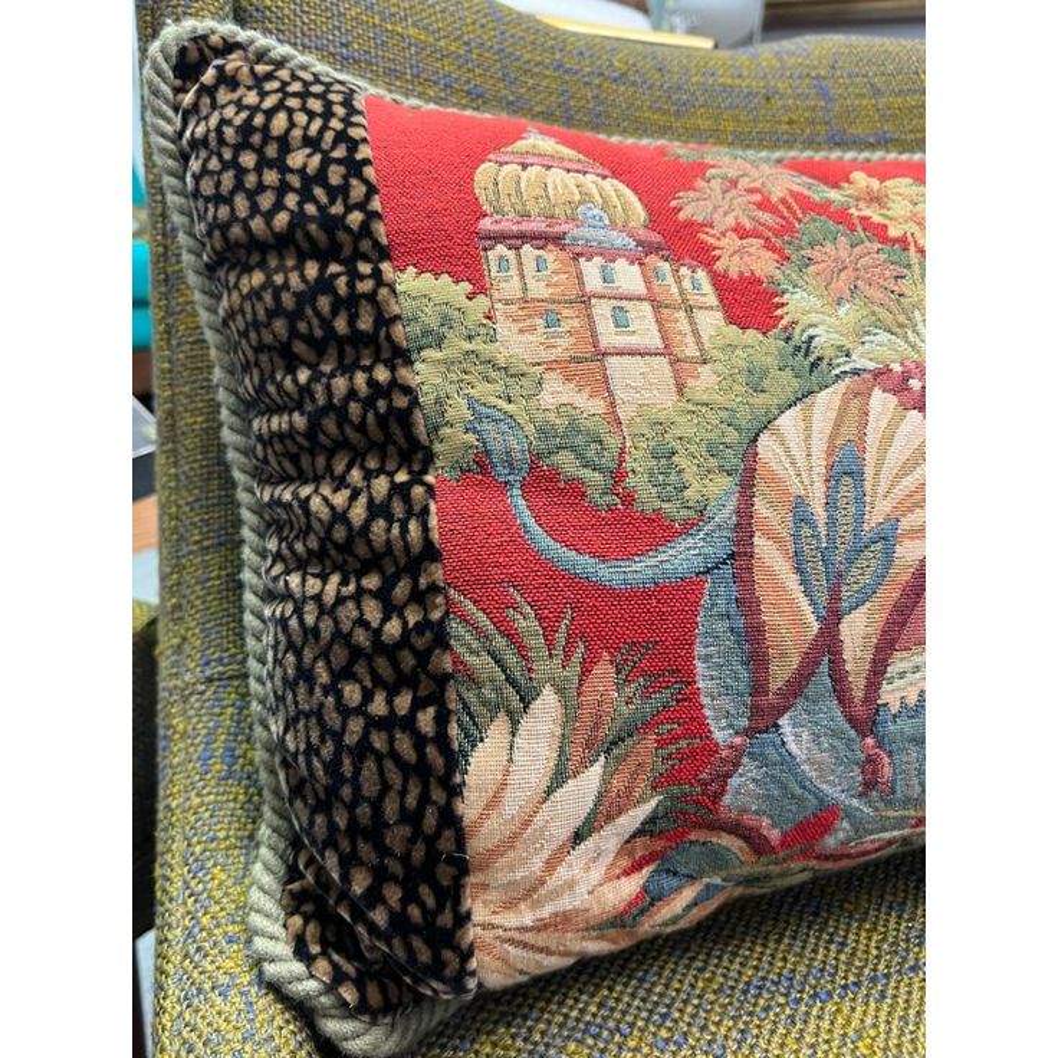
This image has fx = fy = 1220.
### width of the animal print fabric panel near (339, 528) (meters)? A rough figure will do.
roughly 0.05 meters

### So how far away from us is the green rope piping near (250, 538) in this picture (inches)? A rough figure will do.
roughly 18 inches

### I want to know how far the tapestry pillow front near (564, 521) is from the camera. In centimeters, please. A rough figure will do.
roughly 39 centimeters

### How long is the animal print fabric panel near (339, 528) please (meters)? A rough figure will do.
roughly 0.31 meters

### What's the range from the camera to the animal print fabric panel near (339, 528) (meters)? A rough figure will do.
roughly 0.40 meters

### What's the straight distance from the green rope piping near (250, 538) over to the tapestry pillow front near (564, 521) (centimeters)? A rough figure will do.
roughly 13 centimeters

